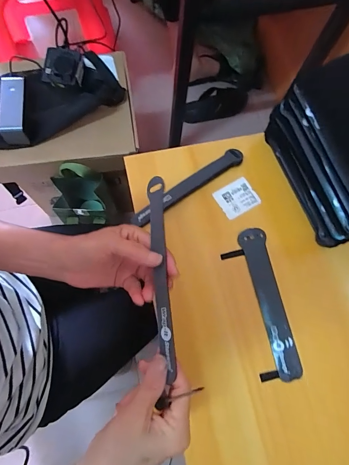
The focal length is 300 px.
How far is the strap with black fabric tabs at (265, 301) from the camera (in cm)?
39.8
